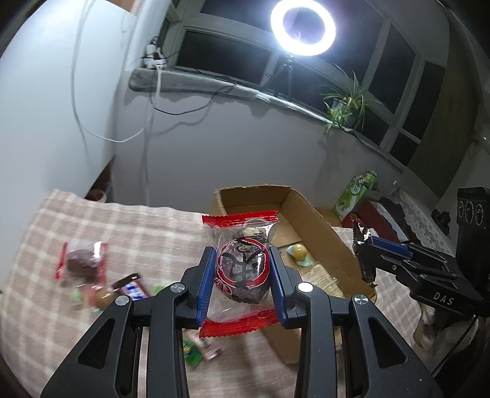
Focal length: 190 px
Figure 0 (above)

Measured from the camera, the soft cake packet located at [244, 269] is 4.1 in away.
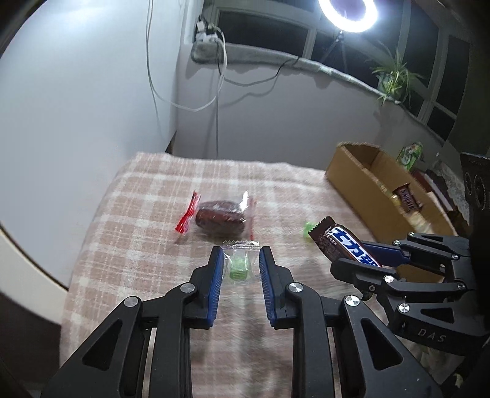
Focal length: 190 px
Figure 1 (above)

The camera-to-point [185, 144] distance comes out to 26.7 in.
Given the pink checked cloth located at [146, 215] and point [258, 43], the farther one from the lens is point [258, 43].
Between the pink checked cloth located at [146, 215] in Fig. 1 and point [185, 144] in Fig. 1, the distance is 21.9 in.
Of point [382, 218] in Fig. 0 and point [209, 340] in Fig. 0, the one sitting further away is point [382, 218] in Fig. 0.
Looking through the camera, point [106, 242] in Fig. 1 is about 6.1 in away.
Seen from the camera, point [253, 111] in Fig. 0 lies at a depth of 23.7 in.
